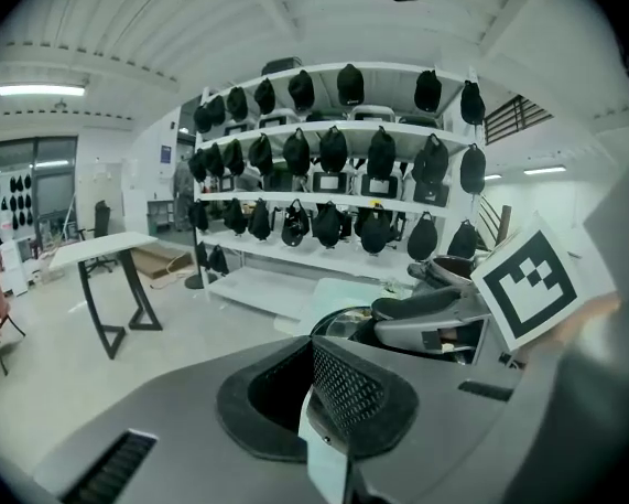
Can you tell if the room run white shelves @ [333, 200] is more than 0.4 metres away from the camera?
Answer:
yes
